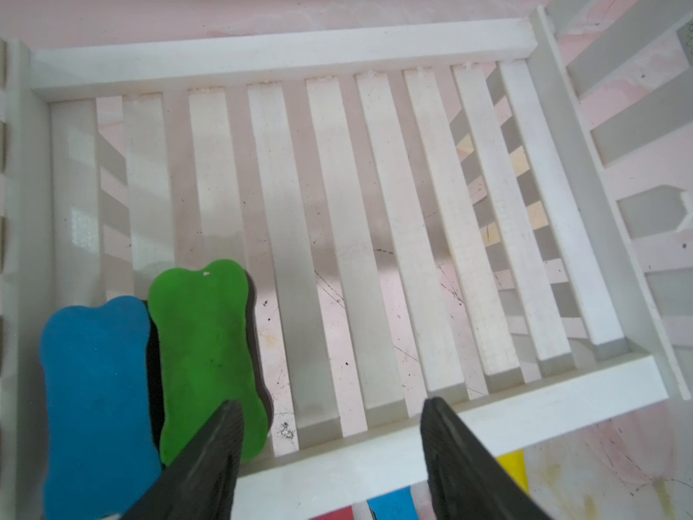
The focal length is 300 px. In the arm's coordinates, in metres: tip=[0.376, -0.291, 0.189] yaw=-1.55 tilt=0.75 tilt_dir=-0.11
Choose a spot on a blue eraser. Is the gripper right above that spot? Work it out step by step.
Blue eraser: pixel (103, 454)
Going straight down, the gripper lands at: (321, 393)
Gap right in the image ≈ -0.077 m
Gap up in the image ≈ -0.014 m
Image right, in the arm's axes = (cos(yaw), sin(yaw)) = (cos(-1.55), sin(-1.55)) = (0.021, -1.000)
Image up, in the arm's axes = (-sin(yaw), cos(yaw)) = (1.000, 0.021)
Move = gap right · image right + gap up · image up = -0.077 · (0.021, -1.000) + (-0.014) · (1.000, 0.021) = (-0.016, 0.077) m
Goal = tip + move = (0.376, -0.291) + (-0.016, 0.077) = (0.360, -0.214) m
Length of the move = √((-0.016)² + 0.077²) = 0.079 m
Lined up (within 0.02 m)? 0.079 ≥ 0.02, so no
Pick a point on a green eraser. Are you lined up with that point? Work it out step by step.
Green eraser: pixel (201, 303)
Going straight down, the gripper lands at: (321, 393)
Gap right in the image ≈ -0.049 m
Gap up in the image ≈ 0.035 m
Image right, in the arm's axes = (cos(yaw), sin(yaw)) = (cos(-1.55), sin(-1.55)) = (0.021, -1.000)
Image up, in the arm's axes = (-sin(yaw), cos(yaw)) = (1.000, 0.021)
Move = gap right · image right + gap up · image up = -0.049 · (0.021, -1.000) + 0.035 · (1.000, 0.021) = (0.034, 0.050) m
Goal = tip + move = (0.376, -0.291) + (0.034, 0.050) = (0.410, -0.241) m
Length of the move = √(0.034² + 0.050²) = 0.060 m
Lined up (within 0.02 m)? 0.060 ≥ 0.02, so no
